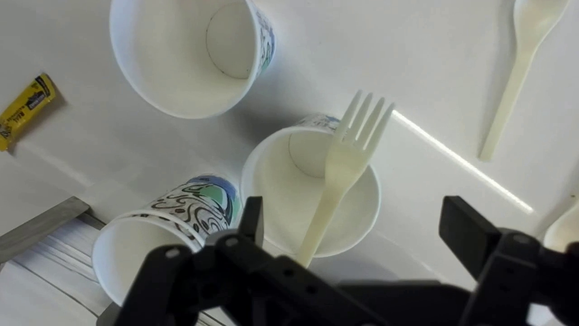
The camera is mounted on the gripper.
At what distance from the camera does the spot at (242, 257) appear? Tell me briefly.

Roughly 10.5 centimeters from the viewpoint.

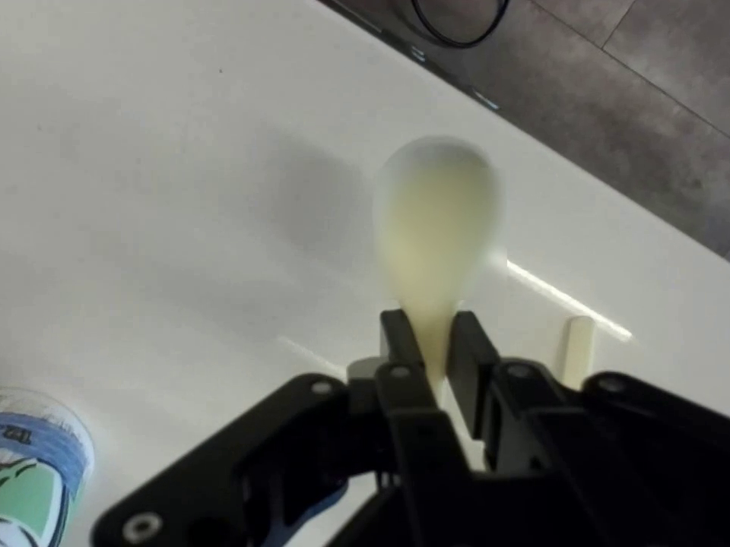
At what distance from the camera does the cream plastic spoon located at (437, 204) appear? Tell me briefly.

Roughly 18.2 centimeters from the viewpoint.

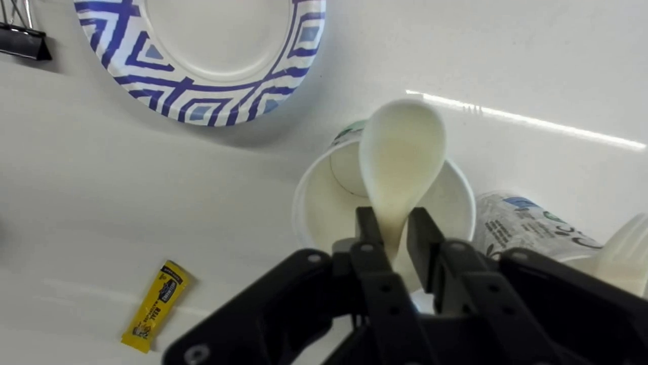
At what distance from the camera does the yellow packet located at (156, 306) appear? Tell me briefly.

Roughly 33.7 centimeters from the viewpoint.

